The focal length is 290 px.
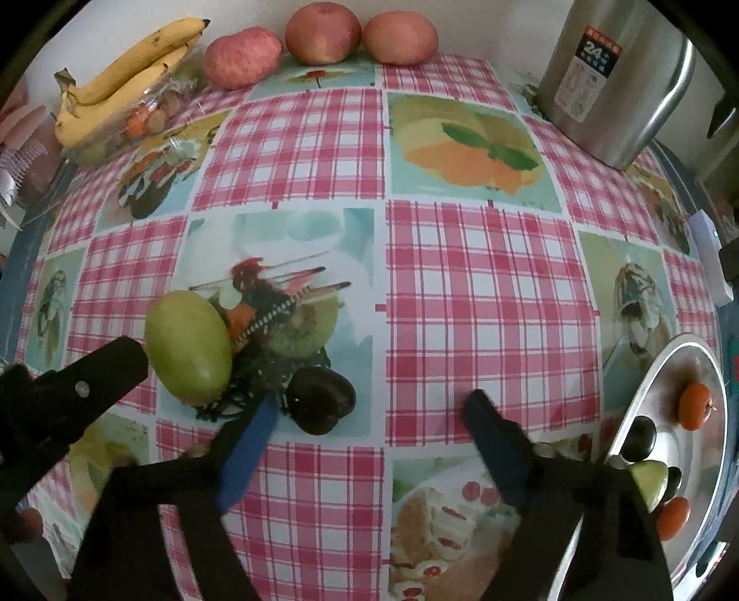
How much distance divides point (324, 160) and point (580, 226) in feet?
0.550

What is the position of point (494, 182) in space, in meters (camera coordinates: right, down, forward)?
(0.076, -0.082, 0.145)

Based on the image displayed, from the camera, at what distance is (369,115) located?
0.160 meters

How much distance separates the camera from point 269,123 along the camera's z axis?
16.1 cm

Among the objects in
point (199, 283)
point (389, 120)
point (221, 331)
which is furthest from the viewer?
point (389, 120)

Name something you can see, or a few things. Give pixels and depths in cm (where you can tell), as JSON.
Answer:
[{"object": "dark plum", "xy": [320, 400], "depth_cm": 10.0}, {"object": "checked desk", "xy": [480, 296], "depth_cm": 12.8}, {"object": "steel canister", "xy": [609, 78]}]

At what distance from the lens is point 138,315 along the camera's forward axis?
0.128 m

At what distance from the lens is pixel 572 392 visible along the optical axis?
0.377 feet

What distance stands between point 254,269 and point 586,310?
182 mm

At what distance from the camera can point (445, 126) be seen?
158 millimetres

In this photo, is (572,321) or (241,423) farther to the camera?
(572,321)

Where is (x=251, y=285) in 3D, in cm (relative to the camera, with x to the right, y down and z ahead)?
(-5.8, -1.6, 13.2)

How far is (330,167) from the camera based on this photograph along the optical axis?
147mm

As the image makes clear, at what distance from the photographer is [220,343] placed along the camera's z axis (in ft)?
0.336

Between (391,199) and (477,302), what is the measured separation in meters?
0.070

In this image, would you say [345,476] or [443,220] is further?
[443,220]

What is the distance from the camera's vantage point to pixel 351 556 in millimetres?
97

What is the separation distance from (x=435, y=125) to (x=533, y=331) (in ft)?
0.481
